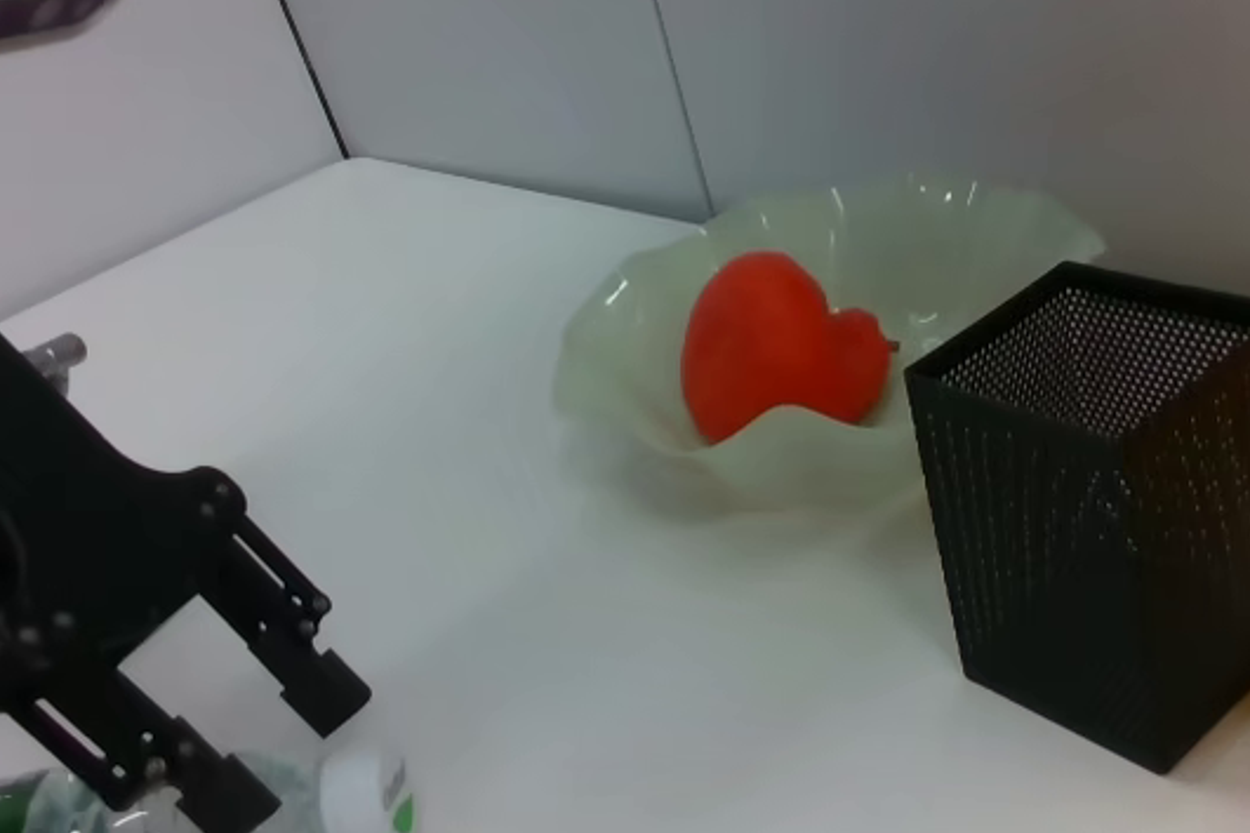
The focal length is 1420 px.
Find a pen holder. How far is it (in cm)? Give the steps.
Location: (1081, 391)
Edge pixels: (1094, 270), (1117, 752)
Span in pixels = sqrt((1117 - 1094)^2 + (752 - 270)^2) = 483 px
True span ≈ 13.5 cm
Depth = focal length * true span / span in pixels = 1420 * 13.5 / 483 = 39.7 cm
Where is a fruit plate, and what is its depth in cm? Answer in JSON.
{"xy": [921, 250], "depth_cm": 62.6}
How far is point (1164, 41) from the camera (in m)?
0.556
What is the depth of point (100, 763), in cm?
35.4
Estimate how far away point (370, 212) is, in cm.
95.1
